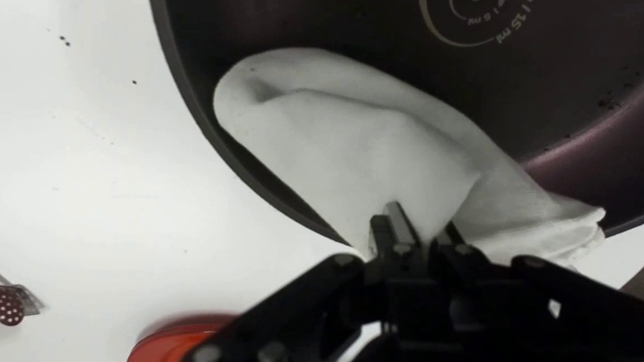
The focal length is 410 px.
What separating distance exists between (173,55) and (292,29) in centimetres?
7.3

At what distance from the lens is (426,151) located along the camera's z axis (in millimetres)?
156

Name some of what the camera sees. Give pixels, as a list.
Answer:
- whitish cloth (338, 141)

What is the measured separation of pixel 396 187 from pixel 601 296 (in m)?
0.076

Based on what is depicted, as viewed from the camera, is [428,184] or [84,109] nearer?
[428,184]

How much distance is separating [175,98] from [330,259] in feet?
0.650

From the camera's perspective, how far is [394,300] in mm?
98

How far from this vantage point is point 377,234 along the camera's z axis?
0.487 feet

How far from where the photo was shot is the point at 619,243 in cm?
35.0

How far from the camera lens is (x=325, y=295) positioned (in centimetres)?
10.6

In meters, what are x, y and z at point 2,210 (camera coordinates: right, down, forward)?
(-0.280, 0.026, 0.364)

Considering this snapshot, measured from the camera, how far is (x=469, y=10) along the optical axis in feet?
0.732

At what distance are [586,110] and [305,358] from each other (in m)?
0.246

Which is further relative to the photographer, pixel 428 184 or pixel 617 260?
pixel 617 260

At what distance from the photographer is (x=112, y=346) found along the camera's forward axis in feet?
1.678

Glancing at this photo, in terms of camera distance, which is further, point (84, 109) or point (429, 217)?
point (84, 109)

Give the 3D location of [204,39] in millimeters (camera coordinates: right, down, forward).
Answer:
(-58, -71, 205)

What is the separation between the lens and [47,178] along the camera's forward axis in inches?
13.13
